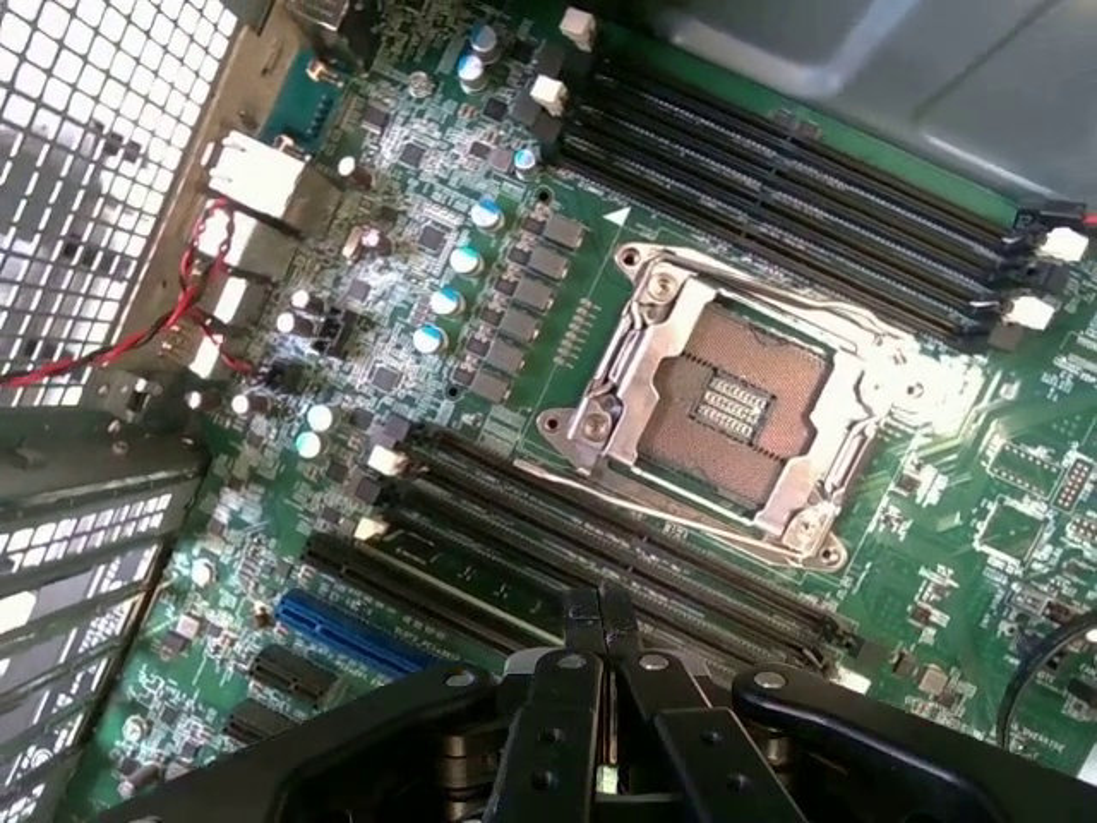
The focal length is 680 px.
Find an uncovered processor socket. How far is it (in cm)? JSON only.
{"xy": [727, 403], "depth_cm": 20.4}
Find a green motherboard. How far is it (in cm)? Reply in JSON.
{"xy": [960, 568], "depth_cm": 20.1}
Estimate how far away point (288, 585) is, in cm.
21.8
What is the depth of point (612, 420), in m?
0.203
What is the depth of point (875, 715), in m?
0.092
